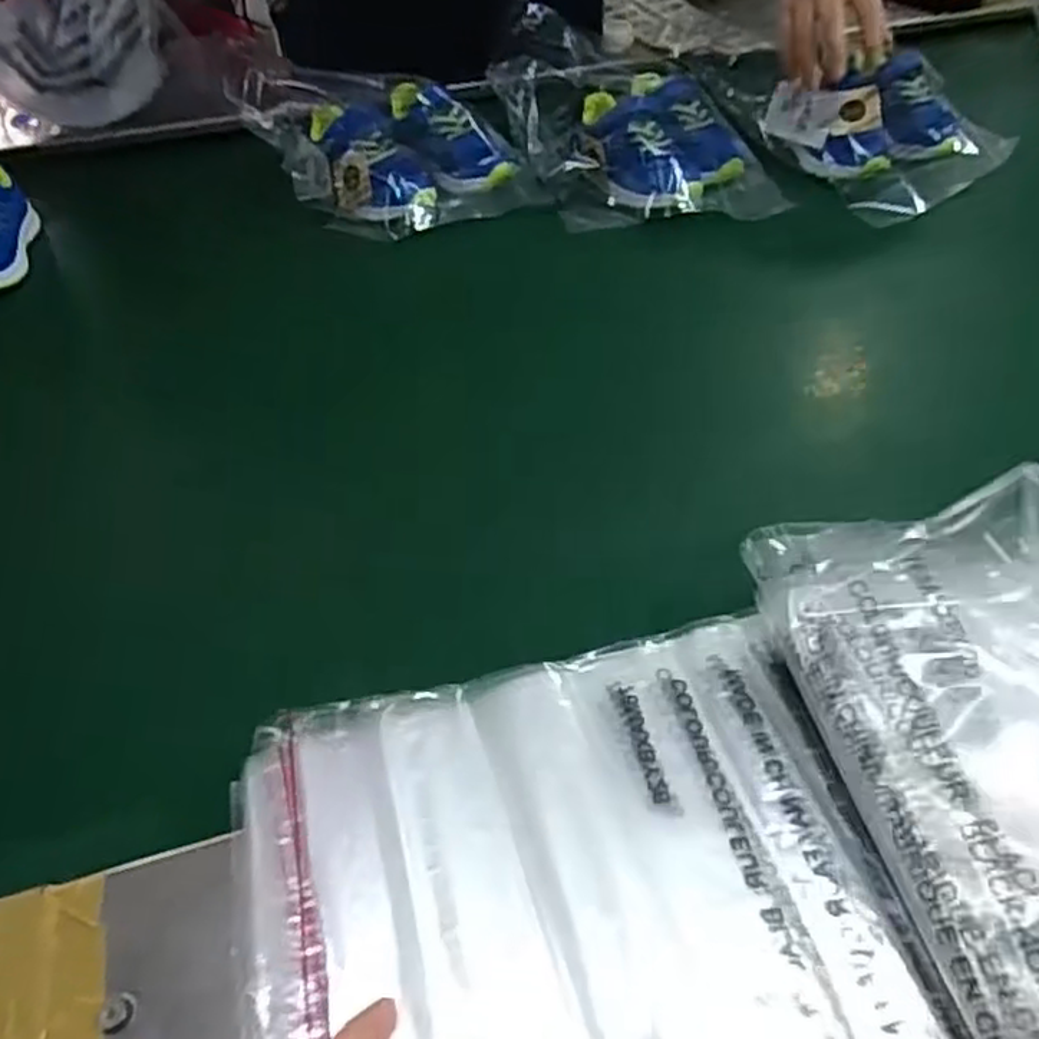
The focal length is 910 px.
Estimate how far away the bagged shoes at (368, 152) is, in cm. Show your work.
Edge pixels: (227, 83), (549, 200)
True size ≈ 32.7 cm
Size in the image = √((549 − 227)² + (200 − 83)²) = 343 px
Depth = focal length × true size / size in the image = 910 × 32.7 / 343 = 86.8 cm
